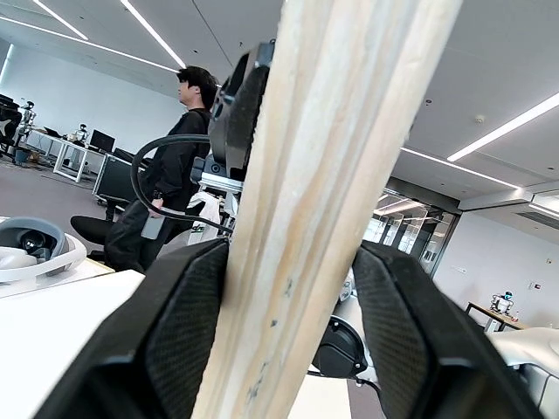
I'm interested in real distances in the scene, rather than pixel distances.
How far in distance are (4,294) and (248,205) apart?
67.3 centimetres

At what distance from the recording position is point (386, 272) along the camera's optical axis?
0.222 feet

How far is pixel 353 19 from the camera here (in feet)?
0.219

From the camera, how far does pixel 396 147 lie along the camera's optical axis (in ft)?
0.261

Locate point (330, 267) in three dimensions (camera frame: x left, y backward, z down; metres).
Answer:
(-0.015, -0.086, 0.013)

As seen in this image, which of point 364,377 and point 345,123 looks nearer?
point 345,123

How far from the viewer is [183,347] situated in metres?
0.063

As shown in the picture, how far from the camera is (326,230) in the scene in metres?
0.082

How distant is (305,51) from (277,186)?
37mm

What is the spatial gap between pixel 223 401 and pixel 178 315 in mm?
59

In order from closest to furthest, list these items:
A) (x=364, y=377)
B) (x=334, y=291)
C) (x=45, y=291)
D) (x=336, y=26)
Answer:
(x=336, y=26) < (x=334, y=291) < (x=364, y=377) < (x=45, y=291)

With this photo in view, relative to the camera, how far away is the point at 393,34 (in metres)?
0.067

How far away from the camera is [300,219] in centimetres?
8.1

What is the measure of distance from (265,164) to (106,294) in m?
0.710

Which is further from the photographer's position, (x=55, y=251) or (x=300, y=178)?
(x=55, y=251)

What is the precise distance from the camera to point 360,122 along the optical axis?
0.073m

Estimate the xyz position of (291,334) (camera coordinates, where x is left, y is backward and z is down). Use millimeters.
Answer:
(-2, -93, 37)

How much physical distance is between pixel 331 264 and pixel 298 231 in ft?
0.052

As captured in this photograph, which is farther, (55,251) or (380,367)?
(55,251)

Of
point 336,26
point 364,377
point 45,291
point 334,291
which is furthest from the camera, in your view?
point 45,291

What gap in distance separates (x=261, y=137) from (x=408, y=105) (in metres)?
0.042

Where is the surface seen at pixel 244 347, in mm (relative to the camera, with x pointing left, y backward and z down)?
(15, -94, 42)

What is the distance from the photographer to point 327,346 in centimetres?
25.7
